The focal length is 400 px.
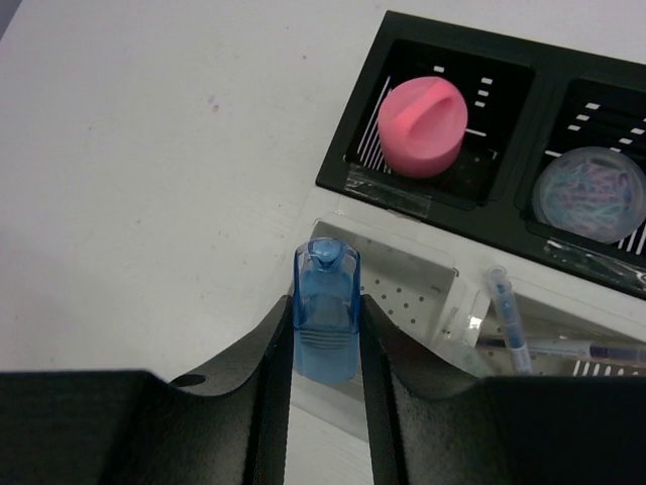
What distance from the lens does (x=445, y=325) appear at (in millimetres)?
183

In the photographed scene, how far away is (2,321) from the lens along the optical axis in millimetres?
393

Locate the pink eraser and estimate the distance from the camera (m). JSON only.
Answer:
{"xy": [421, 125], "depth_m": 0.178}

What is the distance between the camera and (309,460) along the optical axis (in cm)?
31.0

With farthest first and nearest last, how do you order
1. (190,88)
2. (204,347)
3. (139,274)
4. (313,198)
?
(190,88), (139,274), (204,347), (313,198)

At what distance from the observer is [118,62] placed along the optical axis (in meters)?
0.418

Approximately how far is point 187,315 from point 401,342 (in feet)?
0.967

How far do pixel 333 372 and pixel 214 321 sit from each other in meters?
0.218

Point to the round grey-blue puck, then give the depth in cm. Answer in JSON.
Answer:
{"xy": [591, 190], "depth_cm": 23.6}

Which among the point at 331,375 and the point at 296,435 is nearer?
the point at 331,375

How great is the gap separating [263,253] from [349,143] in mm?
165

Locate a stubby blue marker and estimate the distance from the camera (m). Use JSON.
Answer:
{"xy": [325, 309], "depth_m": 0.144}

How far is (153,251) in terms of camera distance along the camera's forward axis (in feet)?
1.216

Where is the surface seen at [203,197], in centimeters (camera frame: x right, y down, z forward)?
(-11.9, -4.8, 36.9)

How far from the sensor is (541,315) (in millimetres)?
187

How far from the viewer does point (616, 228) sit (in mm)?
230

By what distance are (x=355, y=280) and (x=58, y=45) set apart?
494mm

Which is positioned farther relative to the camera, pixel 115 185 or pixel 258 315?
pixel 115 185

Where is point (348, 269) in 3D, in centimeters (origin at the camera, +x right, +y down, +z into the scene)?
(0.6, 0.7, 14.1)

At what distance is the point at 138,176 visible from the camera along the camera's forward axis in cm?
38.8
